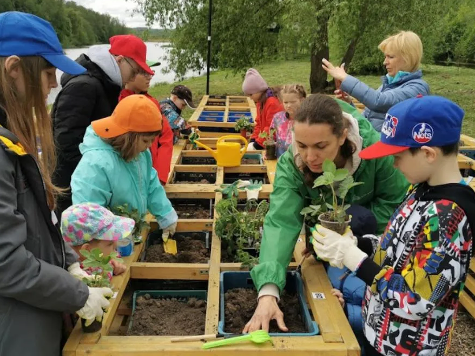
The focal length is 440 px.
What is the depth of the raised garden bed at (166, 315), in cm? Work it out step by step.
Edge pixels: (131, 312), (206, 312)
Real size ≈ 36.8 cm
Size in the image = 206 - 131 = 75 px
Distance = focal length * real size / size in the image = 440 * 36.8 / 75 = 215.9 cm
